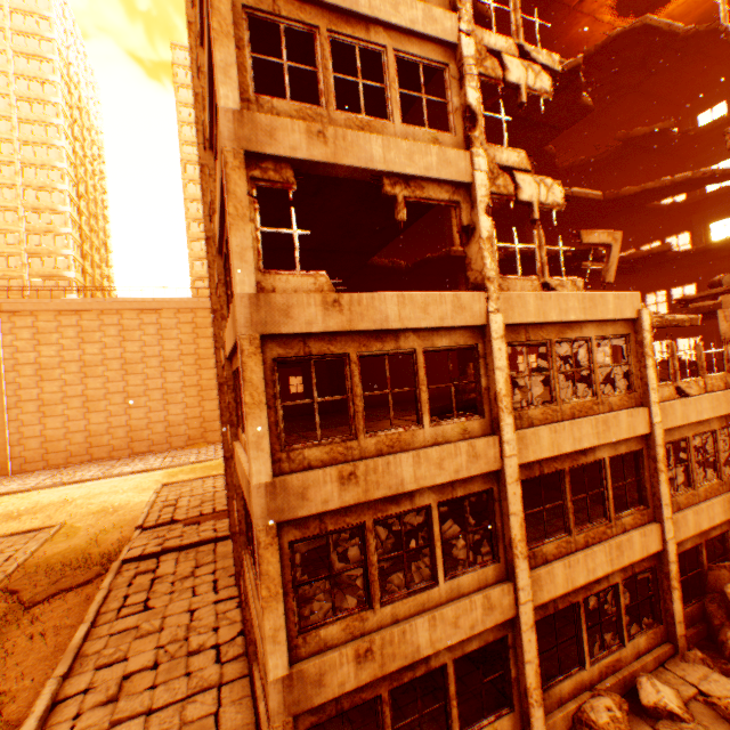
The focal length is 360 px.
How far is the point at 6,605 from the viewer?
15656mm

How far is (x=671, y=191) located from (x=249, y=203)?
19.4 metres

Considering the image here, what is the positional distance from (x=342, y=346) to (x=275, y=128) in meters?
3.83

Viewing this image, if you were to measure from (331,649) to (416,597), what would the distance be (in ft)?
5.69

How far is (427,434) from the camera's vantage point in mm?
7078

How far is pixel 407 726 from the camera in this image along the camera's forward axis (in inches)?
308

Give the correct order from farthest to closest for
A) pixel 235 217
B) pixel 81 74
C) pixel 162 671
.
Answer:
pixel 81 74 → pixel 162 671 → pixel 235 217

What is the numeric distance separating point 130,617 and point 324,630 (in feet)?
37.8

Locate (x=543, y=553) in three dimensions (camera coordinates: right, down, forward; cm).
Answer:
(393, 416, 804)

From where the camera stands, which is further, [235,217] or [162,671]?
[162,671]

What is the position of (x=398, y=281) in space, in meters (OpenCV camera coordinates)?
(1.56, -3.89, 16.94)

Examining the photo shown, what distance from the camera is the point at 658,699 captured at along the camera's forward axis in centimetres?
791

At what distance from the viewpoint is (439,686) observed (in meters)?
8.73

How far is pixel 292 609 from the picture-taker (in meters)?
5.92

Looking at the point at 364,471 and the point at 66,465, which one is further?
the point at 66,465

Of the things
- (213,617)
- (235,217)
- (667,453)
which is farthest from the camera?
(667,453)

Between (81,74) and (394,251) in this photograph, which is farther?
(81,74)

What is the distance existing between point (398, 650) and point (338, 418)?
27.2 feet

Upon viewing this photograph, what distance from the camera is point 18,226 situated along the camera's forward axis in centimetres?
4759

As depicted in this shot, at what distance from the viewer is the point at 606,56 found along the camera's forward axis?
630 inches

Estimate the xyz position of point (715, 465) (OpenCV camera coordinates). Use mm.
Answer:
(10488, 3018, 10914)

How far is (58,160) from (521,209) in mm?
62353

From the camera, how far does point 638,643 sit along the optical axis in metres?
9.05
